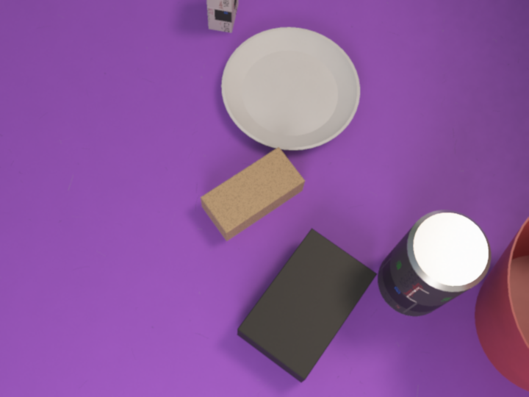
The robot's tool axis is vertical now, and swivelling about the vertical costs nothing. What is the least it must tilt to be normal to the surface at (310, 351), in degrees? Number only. 0
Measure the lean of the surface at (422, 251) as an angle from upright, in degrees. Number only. 90
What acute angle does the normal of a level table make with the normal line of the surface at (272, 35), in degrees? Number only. 36
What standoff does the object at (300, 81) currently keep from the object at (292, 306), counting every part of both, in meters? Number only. 0.088
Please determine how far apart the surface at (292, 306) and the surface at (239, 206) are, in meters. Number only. 0.105
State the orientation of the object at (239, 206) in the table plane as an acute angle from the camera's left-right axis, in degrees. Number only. 36
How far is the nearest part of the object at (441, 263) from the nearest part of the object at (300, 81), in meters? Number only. 0.126
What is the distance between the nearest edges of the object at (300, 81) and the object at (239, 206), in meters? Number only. 0.005
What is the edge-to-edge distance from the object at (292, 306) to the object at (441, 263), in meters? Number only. 0.007
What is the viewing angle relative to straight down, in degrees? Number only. 20
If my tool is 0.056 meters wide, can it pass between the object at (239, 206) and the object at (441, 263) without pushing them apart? yes
